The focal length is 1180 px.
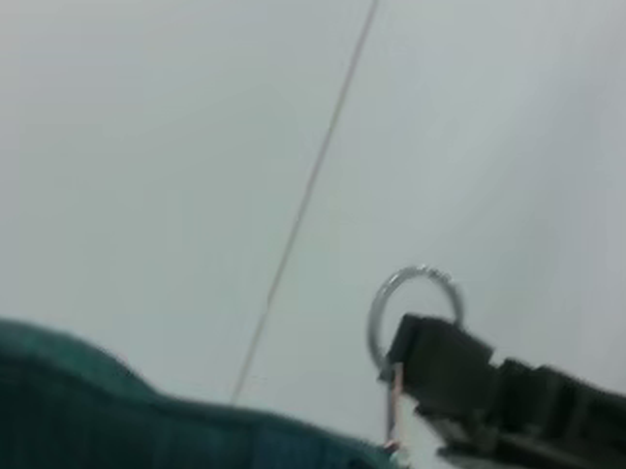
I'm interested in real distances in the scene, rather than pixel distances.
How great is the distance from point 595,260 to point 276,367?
18.48 inches

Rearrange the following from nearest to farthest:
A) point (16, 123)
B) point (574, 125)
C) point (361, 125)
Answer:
1. point (16, 123)
2. point (361, 125)
3. point (574, 125)

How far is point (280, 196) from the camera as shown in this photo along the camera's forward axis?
2.279 ft

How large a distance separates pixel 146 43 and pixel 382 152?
9.14 inches

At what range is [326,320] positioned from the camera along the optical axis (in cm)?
75.9

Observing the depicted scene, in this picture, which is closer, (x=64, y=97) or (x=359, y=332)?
(x=64, y=97)

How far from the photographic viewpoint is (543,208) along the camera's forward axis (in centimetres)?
98.2

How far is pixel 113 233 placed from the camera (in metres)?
0.590

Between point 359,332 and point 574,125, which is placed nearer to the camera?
point 359,332

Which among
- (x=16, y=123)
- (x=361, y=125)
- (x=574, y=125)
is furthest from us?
(x=574, y=125)

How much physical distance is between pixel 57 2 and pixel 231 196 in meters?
0.165

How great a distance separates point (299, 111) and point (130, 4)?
15.1 centimetres

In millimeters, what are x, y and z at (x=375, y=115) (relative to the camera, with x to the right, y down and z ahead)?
(39, -76, 758)

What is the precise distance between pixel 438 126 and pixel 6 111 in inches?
14.78

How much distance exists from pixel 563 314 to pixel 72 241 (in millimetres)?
599

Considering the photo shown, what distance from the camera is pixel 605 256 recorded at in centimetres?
111.1

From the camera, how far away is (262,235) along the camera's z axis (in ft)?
2.258

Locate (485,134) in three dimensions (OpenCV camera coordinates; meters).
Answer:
(0.126, -0.073, 0.878)

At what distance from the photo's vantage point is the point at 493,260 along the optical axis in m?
0.929

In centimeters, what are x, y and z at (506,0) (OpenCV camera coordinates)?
(13.8, -16.7, 86.6)

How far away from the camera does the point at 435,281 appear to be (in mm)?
859

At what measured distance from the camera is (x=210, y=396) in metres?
0.676

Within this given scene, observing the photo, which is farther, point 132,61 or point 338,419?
point 338,419
